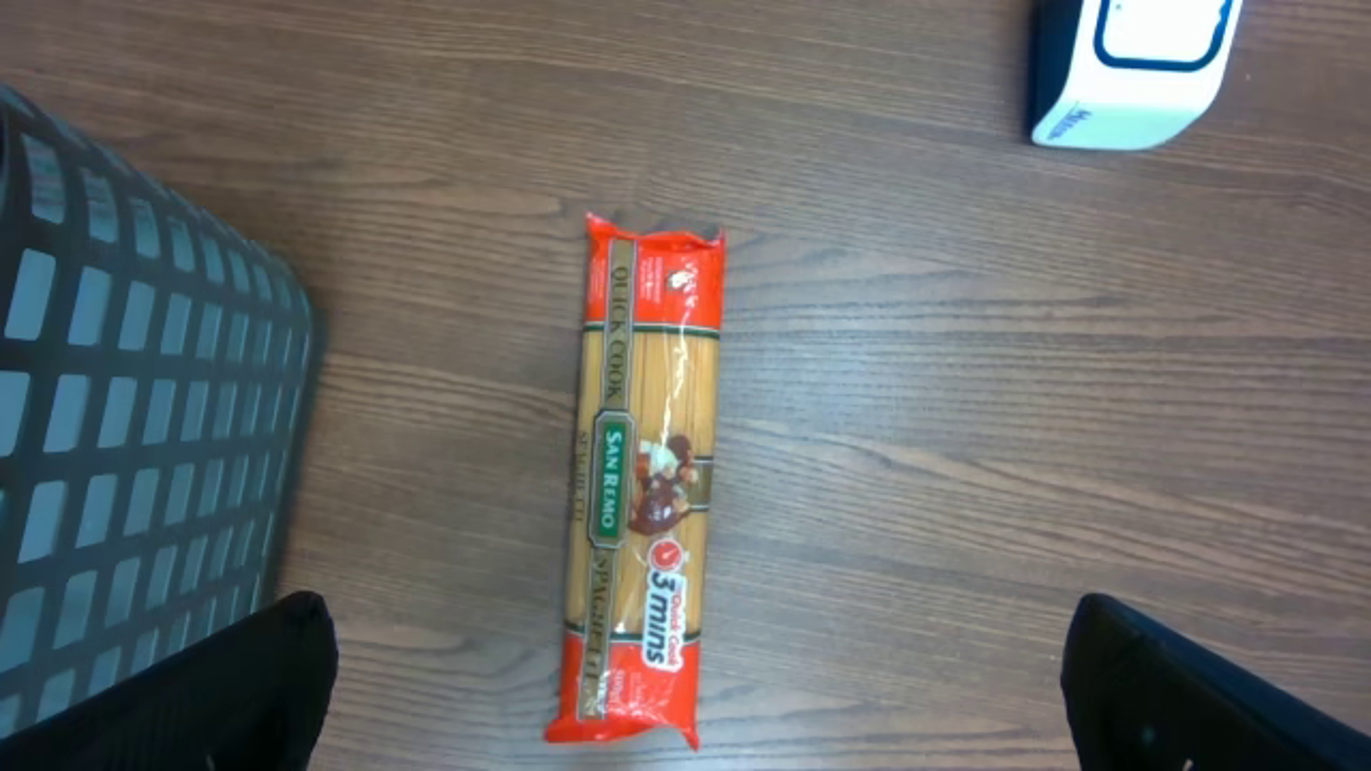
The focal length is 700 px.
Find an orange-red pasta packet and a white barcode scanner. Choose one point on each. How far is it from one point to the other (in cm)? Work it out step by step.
Orange-red pasta packet: at (654, 296), depth ≈ 41.8 cm
White barcode scanner: at (1130, 63), depth ≈ 39.1 cm
Offset in the image plane ≈ 30.1 cm
Depth offset = 41.8 − 39.1 = 2.7 cm
Distance = √(offset in the image plane² + depth offset²) = √(30.1² + 2.7²) = 30.2 cm
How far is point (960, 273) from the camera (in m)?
0.45
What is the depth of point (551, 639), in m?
0.44
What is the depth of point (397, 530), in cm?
44.0
